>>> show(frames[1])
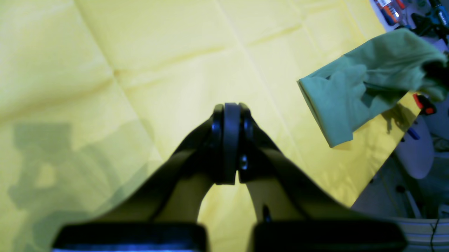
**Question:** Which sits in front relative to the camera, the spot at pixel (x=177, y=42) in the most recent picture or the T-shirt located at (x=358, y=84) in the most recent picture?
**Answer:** The spot at pixel (x=177, y=42) in the most recent picture.

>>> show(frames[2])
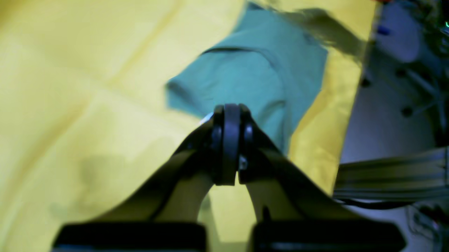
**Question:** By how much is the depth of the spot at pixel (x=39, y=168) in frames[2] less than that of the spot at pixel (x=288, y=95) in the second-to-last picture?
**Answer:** 0.17 m.

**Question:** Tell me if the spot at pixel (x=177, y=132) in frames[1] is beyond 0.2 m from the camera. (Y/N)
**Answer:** Y.

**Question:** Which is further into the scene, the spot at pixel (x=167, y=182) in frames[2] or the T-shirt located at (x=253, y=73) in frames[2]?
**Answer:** The T-shirt located at (x=253, y=73) in frames[2].

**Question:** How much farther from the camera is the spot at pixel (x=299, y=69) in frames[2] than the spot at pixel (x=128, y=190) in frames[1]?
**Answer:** 0.15 m.

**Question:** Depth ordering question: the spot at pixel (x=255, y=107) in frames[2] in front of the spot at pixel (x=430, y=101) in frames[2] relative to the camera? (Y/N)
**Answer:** Y.

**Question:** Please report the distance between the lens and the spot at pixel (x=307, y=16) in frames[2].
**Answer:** About 0.43 m.

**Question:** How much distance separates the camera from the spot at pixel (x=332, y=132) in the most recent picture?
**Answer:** About 0.35 m.

